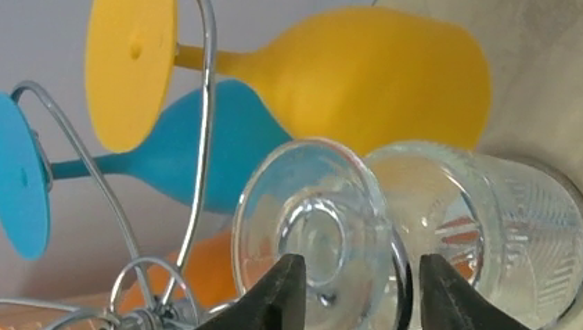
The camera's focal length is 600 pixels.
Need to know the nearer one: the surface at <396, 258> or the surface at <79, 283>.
surface at <396, 258>
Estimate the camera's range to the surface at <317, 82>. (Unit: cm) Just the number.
25.2
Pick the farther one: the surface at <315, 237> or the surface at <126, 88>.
surface at <126, 88>
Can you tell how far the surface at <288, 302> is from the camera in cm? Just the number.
11.4
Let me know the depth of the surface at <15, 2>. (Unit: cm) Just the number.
40.7
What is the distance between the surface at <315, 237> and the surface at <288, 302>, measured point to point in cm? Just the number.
4.1
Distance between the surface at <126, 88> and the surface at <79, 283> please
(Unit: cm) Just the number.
45.7
